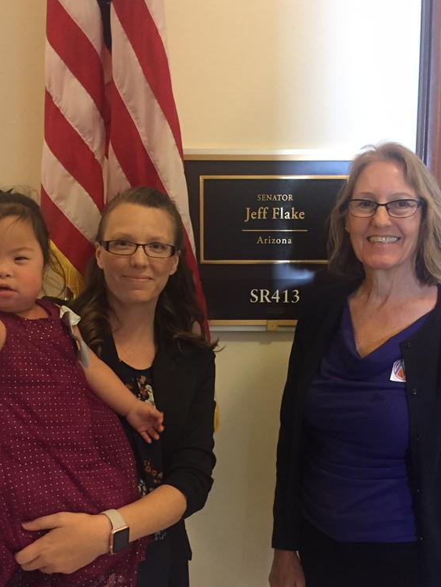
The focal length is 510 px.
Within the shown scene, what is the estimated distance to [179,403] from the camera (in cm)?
106

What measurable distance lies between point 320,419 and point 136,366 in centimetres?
43

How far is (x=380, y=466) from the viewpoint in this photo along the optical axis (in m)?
1.10

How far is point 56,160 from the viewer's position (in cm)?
128

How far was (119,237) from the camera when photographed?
1055 millimetres

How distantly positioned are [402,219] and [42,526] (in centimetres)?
93

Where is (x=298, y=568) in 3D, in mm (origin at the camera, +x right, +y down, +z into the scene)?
(202, 713, 1301)

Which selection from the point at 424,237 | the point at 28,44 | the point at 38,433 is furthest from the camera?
the point at 28,44

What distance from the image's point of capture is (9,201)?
925mm

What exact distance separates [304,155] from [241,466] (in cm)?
96

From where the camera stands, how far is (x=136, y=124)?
51.5 inches

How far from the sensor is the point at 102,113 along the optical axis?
4.42 ft

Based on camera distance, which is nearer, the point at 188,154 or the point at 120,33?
the point at 120,33

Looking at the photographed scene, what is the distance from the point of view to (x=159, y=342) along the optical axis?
1.12 m

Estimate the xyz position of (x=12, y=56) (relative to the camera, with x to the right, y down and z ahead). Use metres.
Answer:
(-0.60, -0.68, 1.49)

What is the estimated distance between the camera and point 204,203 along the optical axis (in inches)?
59.6

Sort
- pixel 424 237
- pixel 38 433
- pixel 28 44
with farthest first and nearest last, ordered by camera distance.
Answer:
1. pixel 28 44
2. pixel 424 237
3. pixel 38 433

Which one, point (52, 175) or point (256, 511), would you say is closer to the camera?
point (52, 175)

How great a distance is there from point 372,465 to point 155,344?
54cm

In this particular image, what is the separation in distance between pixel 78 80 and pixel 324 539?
126cm

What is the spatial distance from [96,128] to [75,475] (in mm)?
875

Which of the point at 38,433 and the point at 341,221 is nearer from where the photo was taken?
the point at 38,433

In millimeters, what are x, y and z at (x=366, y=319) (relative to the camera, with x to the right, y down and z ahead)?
(337, 61, 1206)
